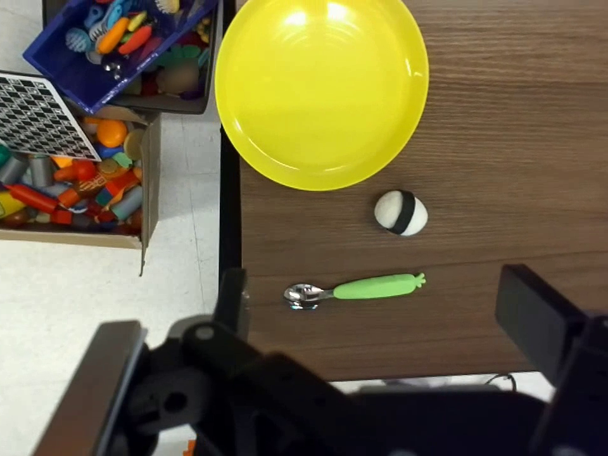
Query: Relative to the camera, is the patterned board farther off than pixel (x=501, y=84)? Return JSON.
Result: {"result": true}
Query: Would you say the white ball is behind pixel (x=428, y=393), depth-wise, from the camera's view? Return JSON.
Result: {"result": true}
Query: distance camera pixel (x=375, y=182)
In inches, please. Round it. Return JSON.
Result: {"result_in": 17}
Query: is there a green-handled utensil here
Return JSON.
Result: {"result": true}
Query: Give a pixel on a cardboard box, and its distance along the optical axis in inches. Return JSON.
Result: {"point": [39, 235], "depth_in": 37}
